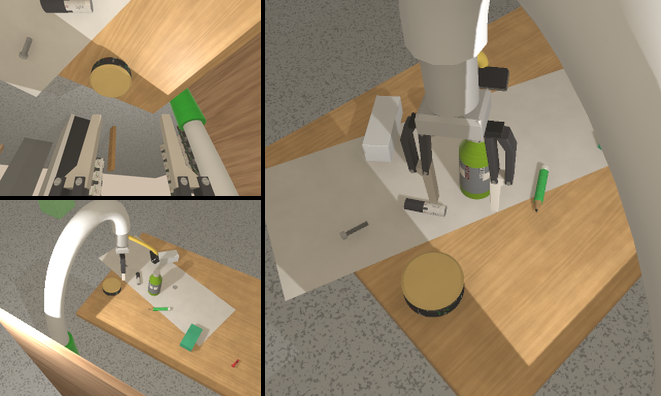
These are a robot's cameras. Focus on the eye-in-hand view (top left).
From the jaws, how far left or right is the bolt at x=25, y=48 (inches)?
Maybe 7.1 inches to the left.
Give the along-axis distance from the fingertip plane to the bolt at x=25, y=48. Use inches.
Close to 5.2 inches.
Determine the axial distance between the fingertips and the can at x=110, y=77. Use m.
Close to 0.114 meters.
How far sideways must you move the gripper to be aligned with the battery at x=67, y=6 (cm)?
Approximately 8.5 centimeters to the left.
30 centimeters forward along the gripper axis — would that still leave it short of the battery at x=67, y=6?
no
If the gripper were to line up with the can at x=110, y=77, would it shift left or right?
I'd say left.
